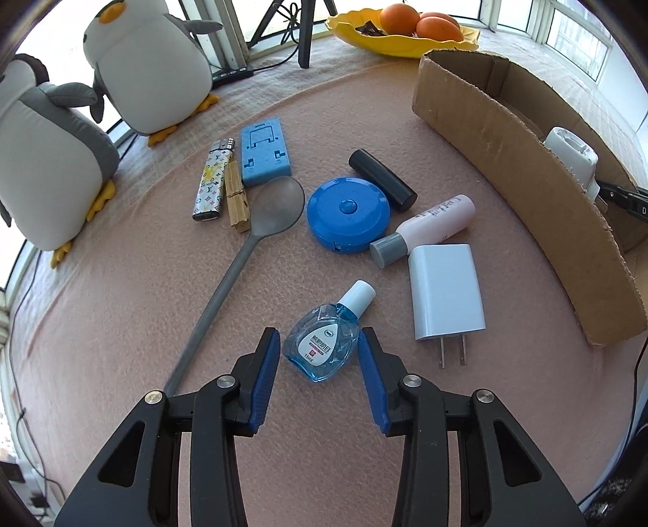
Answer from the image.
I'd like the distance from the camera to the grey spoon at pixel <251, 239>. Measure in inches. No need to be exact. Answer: Close to 6 in.
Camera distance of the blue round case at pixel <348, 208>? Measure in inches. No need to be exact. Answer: Approximately 6 in.
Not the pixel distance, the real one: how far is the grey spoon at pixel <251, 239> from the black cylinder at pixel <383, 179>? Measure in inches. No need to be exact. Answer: Roughly 4 in.
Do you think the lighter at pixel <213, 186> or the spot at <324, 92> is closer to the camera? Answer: The closer one is the lighter at pixel <213, 186>.
